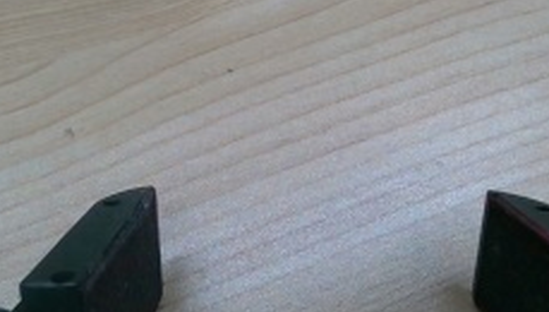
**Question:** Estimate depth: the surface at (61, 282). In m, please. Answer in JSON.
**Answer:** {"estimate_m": 0.067}

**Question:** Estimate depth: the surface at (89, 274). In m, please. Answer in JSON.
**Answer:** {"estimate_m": 0.068}

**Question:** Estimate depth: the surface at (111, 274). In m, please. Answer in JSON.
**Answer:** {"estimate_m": 0.075}

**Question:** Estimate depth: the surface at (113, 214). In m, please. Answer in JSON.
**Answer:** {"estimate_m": 0.088}

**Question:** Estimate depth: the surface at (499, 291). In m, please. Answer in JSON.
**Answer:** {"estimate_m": 0.116}

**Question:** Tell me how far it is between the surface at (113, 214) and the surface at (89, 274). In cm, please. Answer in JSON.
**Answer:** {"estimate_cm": 2.1}

